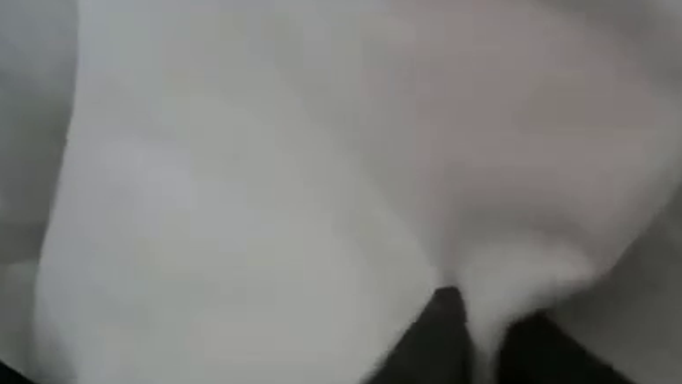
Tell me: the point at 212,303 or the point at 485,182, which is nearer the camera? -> the point at 485,182
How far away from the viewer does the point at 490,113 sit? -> 4.3 inches
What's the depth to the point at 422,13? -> 4.5 inches
